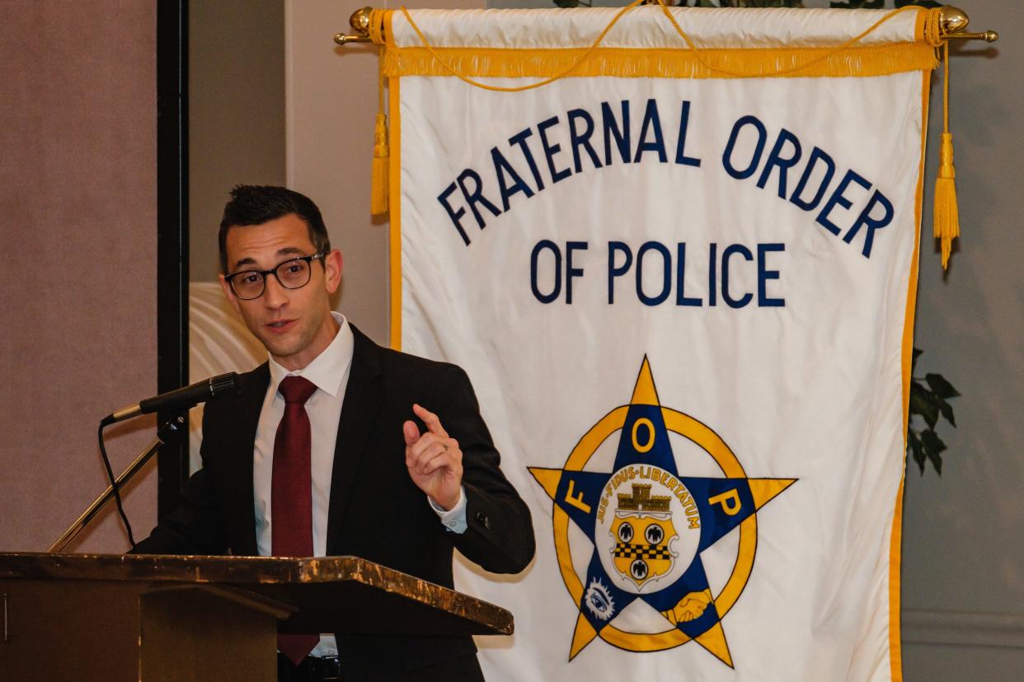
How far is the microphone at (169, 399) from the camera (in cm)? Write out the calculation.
Opposite edges: (100, 425), (236, 381)
True size across the view: about 19.9 cm
Apparent size = sqrt((236 - 100)^2 + (425 - 381)^2) = 143 px
Focal length: about 3850 px
Distance = focal length * true size / apparent size = 3850 * 19.9 / 143 = 535.8 cm
